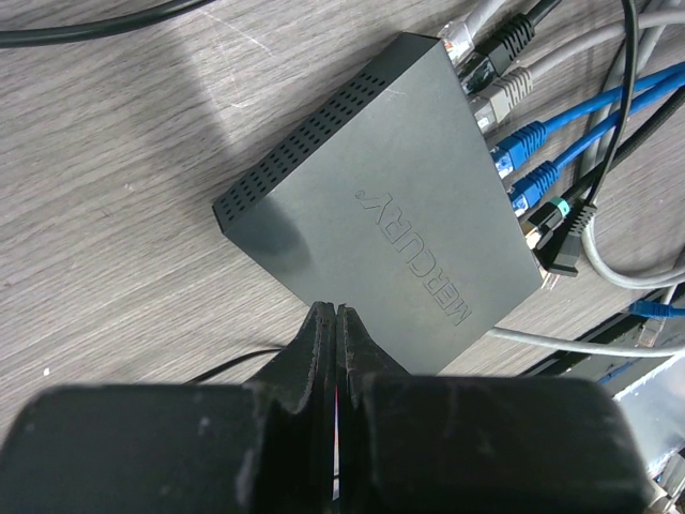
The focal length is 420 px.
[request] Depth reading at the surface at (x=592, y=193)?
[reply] Roughly 232 millimetres
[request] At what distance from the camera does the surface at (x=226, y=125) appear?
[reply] Roughly 150 millimetres
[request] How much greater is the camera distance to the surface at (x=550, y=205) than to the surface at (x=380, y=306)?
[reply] Roughly 34 millimetres
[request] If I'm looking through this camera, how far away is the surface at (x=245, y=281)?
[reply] Roughly 187 millimetres
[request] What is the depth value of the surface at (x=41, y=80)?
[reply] Roughly 122 millimetres
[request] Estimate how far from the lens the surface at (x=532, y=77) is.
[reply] Roughly 177 millimetres
